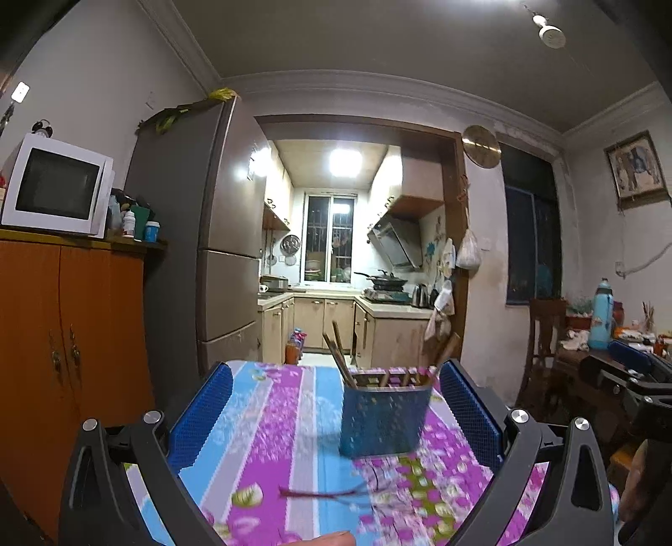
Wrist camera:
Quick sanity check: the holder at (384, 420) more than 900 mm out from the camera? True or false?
false
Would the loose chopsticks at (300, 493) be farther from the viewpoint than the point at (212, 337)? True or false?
false
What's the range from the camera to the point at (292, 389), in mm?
630 mm
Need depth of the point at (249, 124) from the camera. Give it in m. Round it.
1.03 m
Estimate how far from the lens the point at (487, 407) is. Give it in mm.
73 mm
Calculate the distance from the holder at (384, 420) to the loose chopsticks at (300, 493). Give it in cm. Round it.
17 cm
